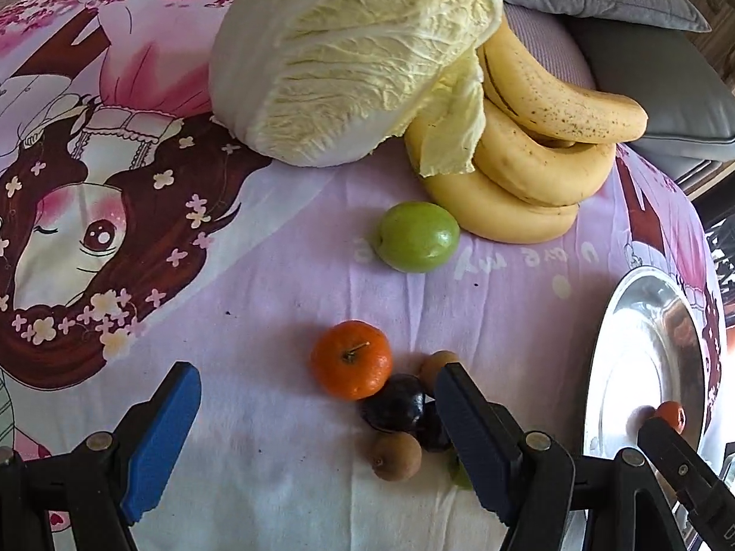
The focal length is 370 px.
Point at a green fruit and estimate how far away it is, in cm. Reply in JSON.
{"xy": [418, 236], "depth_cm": 18.1}
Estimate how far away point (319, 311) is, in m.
0.188
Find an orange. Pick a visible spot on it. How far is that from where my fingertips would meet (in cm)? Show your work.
Where the fingertips would meet: at (314, 366), depth ≈ 13.1 cm
Orange: at (352, 360), depth ≈ 15.7 cm
Forward = object depth - fingertip depth = 15.7 - 13.1 = 2.6 cm
Right of the fingertips ≈ 1.6 cm
Down from the fingertips ≈ 0.5 cm
Straight-line distance = √(forward² + right² + down²) = √(2.6² + 1.6² + 0.5²) = 3.1 cm
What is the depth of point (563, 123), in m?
0.162
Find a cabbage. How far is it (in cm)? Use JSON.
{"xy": [354, 24], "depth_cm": 10.2}
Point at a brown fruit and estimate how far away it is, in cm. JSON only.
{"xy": [394, 454], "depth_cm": 15.3}
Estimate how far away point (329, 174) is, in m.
0.218
